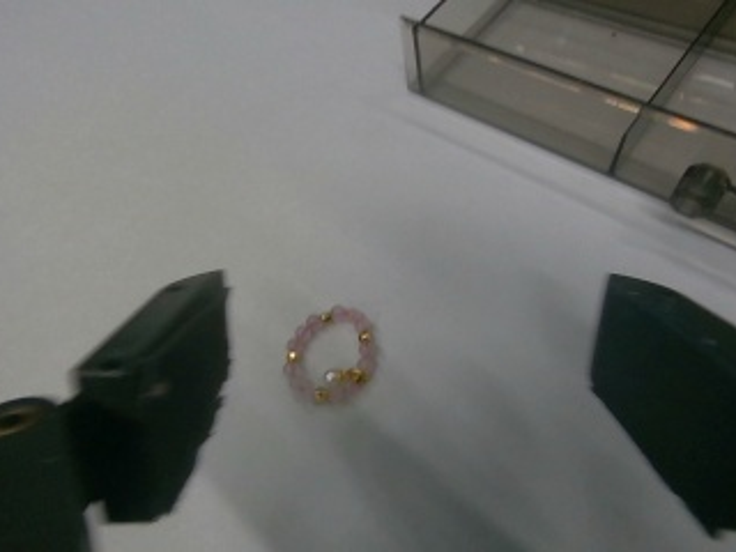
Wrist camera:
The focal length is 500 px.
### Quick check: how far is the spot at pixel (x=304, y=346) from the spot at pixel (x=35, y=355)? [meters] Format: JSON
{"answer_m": 0.087}

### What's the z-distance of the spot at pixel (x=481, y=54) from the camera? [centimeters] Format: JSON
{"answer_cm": 15.0}

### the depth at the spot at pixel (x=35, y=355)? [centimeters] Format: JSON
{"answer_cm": 15.3}

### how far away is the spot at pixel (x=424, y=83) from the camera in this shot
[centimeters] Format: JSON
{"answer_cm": 18.0}

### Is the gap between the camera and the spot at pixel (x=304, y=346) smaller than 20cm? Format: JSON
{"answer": true}

